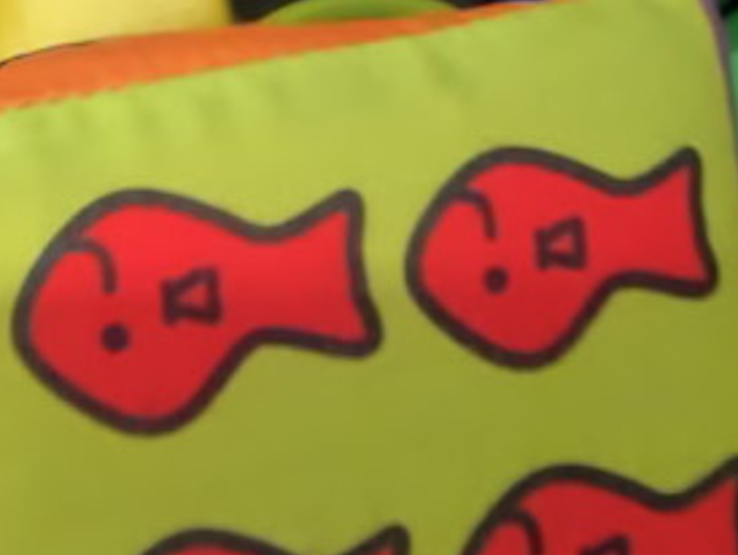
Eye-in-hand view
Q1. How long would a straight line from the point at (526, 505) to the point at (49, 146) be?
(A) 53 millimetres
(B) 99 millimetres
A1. A

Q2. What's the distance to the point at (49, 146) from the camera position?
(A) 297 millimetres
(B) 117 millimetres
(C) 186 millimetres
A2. B

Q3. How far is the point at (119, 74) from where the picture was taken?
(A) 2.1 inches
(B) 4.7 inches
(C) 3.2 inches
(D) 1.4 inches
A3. B

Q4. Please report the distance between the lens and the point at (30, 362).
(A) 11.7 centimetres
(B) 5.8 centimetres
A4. A

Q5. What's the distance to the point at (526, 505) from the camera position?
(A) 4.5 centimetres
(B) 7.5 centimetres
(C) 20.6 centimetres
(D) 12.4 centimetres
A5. D

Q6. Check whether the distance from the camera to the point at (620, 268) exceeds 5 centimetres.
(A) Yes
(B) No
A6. A

